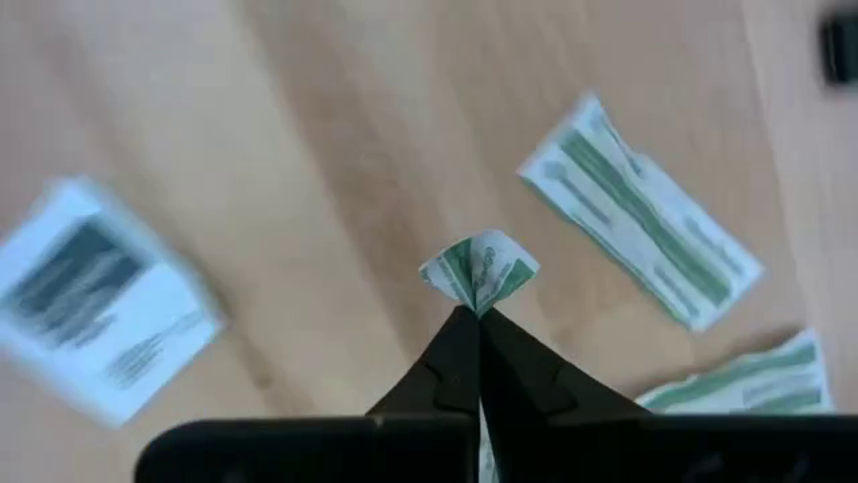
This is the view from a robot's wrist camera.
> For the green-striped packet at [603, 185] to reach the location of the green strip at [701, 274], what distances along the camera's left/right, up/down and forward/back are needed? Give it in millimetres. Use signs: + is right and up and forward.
39, -29, 12
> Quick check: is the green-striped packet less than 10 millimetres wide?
No
